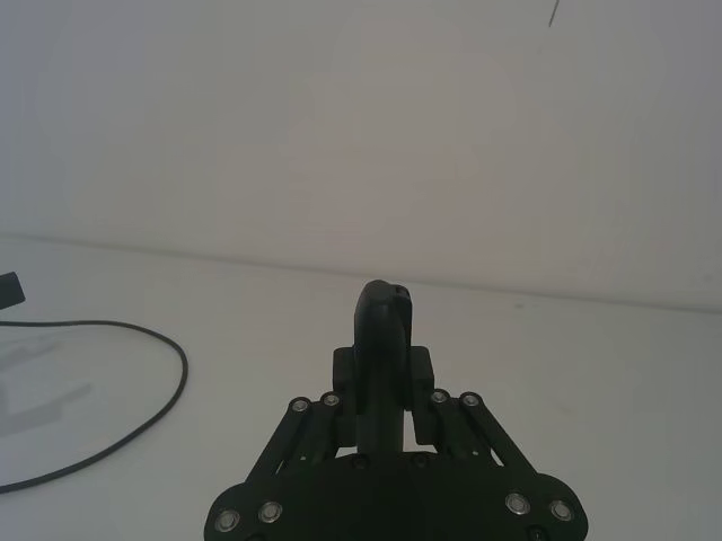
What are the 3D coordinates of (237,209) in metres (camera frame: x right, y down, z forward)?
(-0.162, -0.079, 0.581)

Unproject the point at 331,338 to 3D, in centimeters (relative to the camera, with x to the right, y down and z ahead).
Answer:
(-3.0, 7.0, 45.0)

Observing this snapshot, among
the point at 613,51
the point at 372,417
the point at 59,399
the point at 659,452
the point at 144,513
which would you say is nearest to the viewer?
the point at 372,417

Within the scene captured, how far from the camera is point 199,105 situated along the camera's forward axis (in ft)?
1.738

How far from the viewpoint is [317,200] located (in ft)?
1.808

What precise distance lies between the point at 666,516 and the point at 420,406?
0.243m

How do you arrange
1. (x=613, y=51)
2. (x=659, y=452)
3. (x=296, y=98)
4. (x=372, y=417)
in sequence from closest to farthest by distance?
(x=372, y=417) < (x=659, y=452) < (x=613, y=51) < (x=296, y=98)

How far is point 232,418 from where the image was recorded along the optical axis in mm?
349

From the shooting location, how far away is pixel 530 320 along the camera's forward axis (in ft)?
1.585

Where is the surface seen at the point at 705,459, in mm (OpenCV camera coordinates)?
(247, 137, 317)

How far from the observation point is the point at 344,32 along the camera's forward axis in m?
0.462

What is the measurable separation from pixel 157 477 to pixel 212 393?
8.5cm

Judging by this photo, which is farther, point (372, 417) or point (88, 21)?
point (88, 21)

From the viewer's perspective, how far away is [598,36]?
1.371 ft

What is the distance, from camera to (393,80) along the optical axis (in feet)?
1.551

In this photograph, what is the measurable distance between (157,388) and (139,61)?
0.387 meters

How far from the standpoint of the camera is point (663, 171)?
18.01 inches

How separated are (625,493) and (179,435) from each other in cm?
31.4

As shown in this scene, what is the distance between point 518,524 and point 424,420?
5.2 cm

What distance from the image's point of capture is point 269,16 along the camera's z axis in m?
0.470

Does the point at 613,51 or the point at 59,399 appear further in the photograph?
the point at 613,51

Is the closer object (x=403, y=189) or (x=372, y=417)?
(x=372, y=417)

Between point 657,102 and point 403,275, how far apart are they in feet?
1.062
